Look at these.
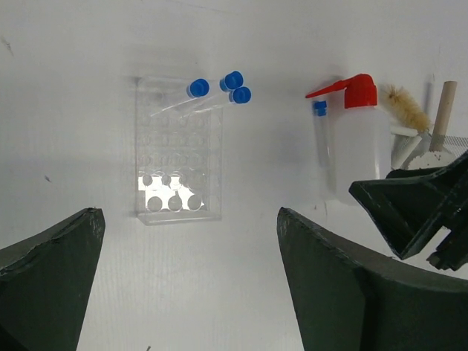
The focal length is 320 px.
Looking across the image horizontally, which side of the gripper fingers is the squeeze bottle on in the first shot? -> right
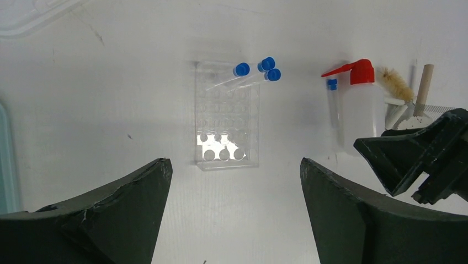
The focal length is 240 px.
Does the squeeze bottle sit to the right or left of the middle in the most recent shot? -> right
